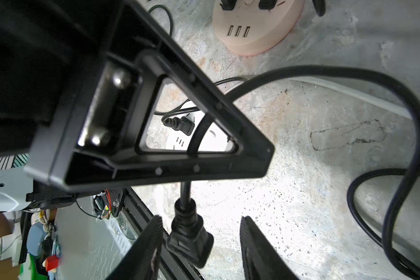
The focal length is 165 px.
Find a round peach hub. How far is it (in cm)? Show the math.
Position in the image: (257, 20)
Edge pixels: (212, 21), (296, 21)
Apparent size = 296 − 212 = 84 px
Physical size ≈ 10.3 cm
Distance from the camera = focal length × physical size ÷ apparent size = 165 × 10.3 ÷ 84 = 20.2 cm
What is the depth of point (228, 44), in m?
0.22
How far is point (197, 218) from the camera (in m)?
0.09
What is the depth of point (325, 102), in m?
0.17
